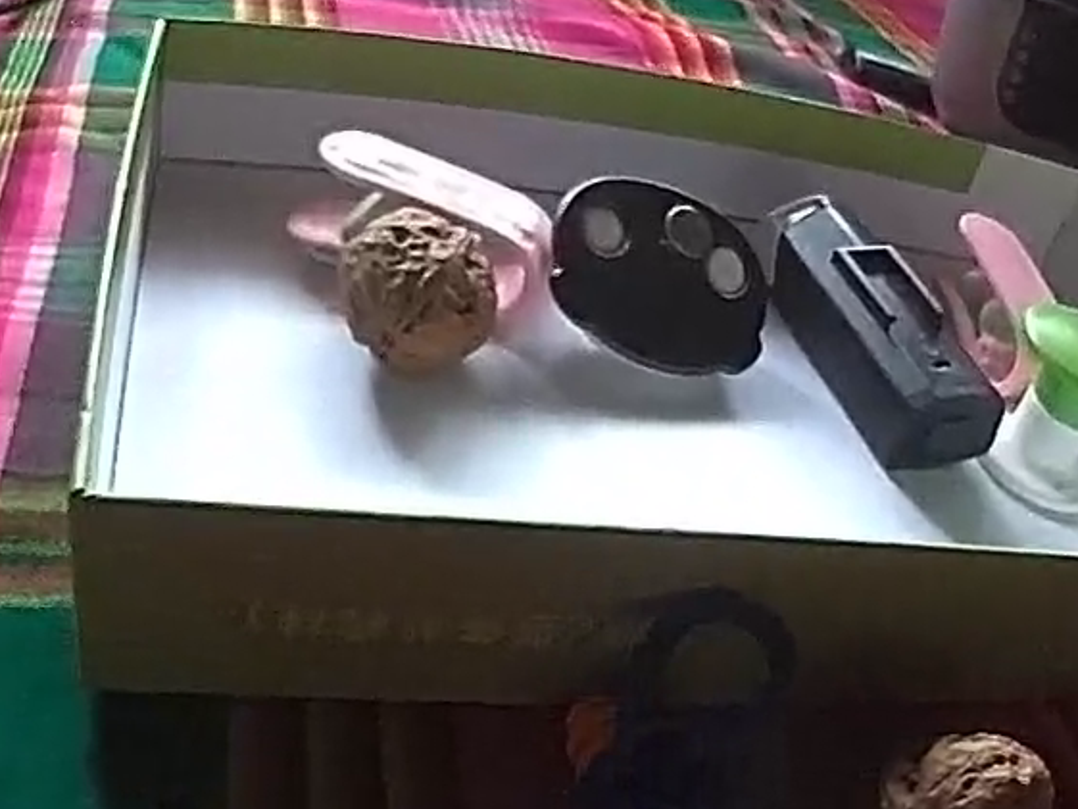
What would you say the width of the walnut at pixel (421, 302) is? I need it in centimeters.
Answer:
2.7
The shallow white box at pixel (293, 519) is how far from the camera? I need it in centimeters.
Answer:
13.4
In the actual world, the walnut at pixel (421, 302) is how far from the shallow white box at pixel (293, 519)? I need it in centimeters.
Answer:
7.2
